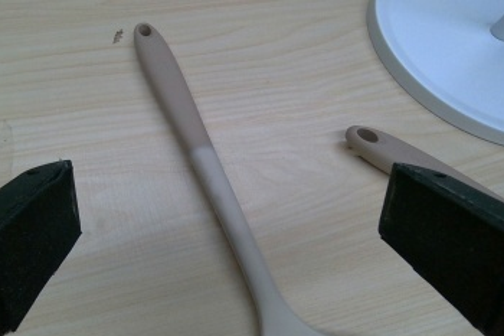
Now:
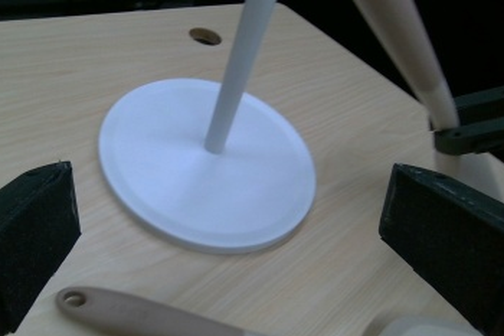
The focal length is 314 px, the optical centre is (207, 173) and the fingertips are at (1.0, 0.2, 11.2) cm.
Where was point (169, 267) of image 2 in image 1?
[442, 140]
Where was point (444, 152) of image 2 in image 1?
out of view
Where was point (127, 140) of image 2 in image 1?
[407, 16]
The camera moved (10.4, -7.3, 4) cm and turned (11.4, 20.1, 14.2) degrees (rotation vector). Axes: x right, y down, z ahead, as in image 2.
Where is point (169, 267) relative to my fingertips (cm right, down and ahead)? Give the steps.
In image 1: (442, 140)
Lens distortion: small
Without the rotation = (442, 140) rotated by (-11.4, -20.1, -14.2) degrees = (295, 168)
Parallax in x = 295 - 169 = 126 px
Pixels from centre = 295 - 207 = 88 px
Depth = (focal length * move right - pixels from centre * move ahead) / parallax = (314 * 10.4 - 88 * 4) / 126 = (3265.6 - 352) / 126 = 2913.6 / 126 = 23.1 cm
Right of the camera = (x - centre x) * depth / focal length = (169 - 207) * 23.1 / 314 = -2.8 cm
Down from the camera = (y - centre y) * depth / focal length = (267 - 173) * 23.1 / 314 = 6.9 cm
From the fingertips = (right, down, depth) - fingertips = (-2.8, 6.9, 23.1) - (1.0, 0.2, 11.2) = (-3.8, 6.7, 11.9) cm
Would closing now pinch that exact spot? no
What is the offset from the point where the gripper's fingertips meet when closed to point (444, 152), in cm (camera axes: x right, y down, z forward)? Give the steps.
In image 1: out of view, so can't triangulate
Estimated depth: about 19.4 cm
Right of the camera: about 14.8 cm
Down from the camera: about -1.3 cm
From the fingertips = (right, down, depth) - fingertips = (14.8, -1.3, 19.4) - (1.0, 0.2, 11.2) = (13.8, -1.5, 8.2) cm
Would closing now pinch that exact spot? no
